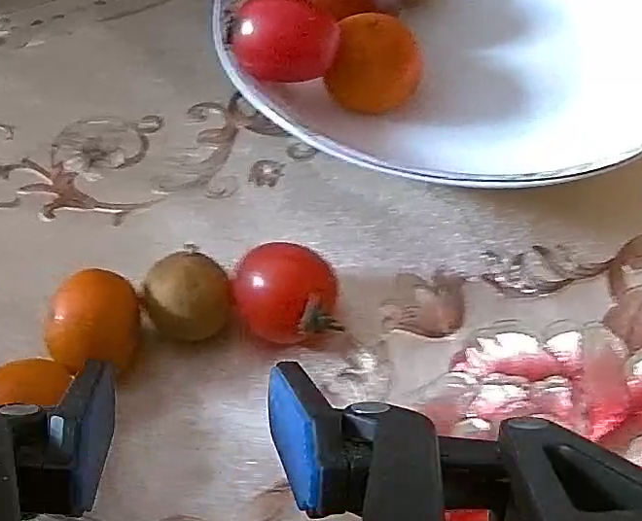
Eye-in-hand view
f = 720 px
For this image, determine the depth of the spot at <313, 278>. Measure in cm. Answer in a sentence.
The spot at <313, 278> has a depth from the camera of 19.7 centimetres.

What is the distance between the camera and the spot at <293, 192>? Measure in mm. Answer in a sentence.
In camera coordinates, the spot at <293, 192> has a depth of 244 millimetres.

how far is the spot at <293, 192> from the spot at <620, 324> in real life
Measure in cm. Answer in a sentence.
The estimated distance from the spot at <293, 192> to the spot at <620, 324> is 11.6 centimetres.

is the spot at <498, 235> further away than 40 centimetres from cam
nope

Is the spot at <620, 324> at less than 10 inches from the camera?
yep

